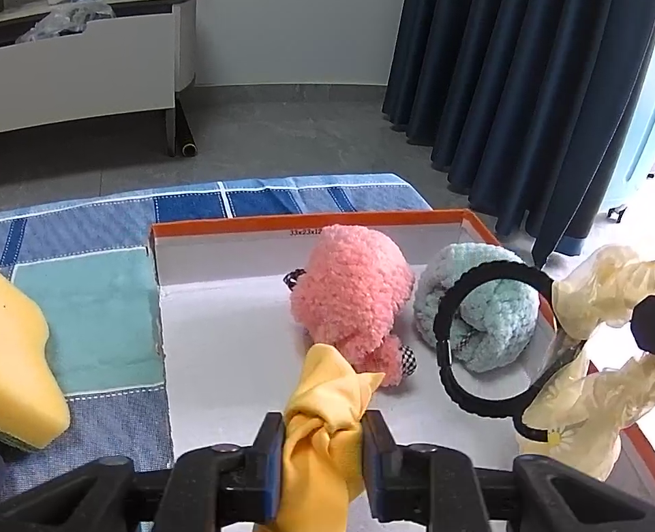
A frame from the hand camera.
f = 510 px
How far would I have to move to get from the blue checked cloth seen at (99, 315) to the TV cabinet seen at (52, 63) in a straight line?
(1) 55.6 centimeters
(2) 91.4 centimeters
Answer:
2
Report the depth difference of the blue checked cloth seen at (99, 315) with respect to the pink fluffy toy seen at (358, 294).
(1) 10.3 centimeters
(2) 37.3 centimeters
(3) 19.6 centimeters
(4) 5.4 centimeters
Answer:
4
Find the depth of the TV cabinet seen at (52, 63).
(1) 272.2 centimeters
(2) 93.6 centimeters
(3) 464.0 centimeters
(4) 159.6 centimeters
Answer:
2
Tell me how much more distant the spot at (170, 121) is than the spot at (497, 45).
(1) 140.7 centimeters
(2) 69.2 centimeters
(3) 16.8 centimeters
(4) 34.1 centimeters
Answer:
3
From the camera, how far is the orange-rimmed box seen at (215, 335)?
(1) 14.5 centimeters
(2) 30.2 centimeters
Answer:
2
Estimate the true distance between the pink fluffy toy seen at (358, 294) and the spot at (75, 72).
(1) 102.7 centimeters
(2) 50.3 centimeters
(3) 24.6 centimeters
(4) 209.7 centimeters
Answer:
1
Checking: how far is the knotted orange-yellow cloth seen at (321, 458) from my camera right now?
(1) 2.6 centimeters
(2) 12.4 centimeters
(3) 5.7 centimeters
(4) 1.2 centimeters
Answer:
2
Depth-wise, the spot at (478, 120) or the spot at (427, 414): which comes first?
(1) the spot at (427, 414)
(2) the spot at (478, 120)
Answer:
1
